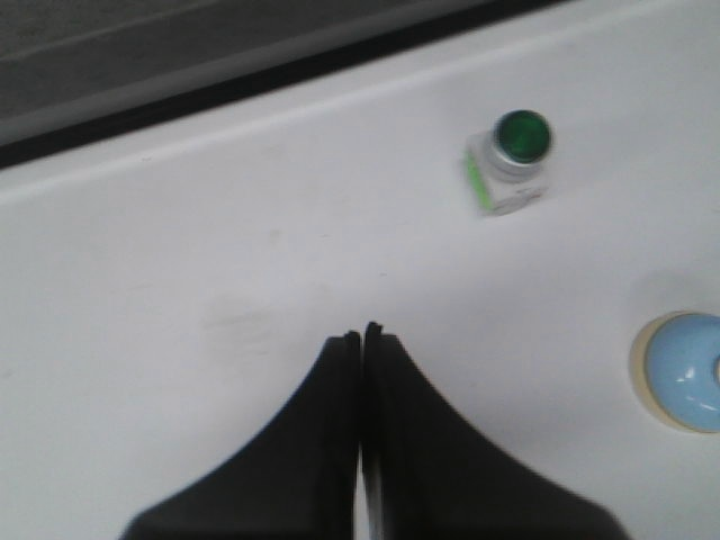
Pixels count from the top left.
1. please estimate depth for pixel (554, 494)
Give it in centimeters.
approx. 6.3 cm
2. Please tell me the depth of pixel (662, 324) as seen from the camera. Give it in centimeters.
approx. 29.8 cm
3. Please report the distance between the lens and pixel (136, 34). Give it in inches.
approx. 9.7 in
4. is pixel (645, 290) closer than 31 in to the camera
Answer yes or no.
yes
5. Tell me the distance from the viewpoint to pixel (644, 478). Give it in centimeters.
approx. 29.1 cm
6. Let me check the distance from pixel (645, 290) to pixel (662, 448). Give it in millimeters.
approx. 84 mm
